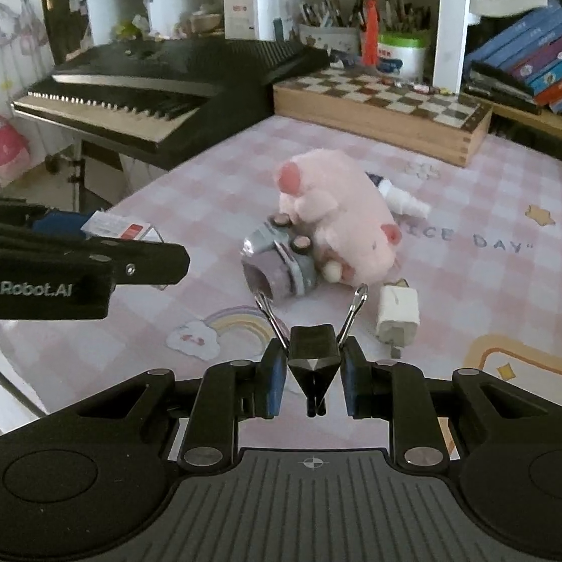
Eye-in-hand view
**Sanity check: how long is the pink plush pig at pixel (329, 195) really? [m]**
Approx. 0.10 m

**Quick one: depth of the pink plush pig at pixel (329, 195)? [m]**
Approx. 0.25 m

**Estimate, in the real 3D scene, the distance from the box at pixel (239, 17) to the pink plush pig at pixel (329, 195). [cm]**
Approx. 72 cm

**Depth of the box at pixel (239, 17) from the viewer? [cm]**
Approx. 73 cm

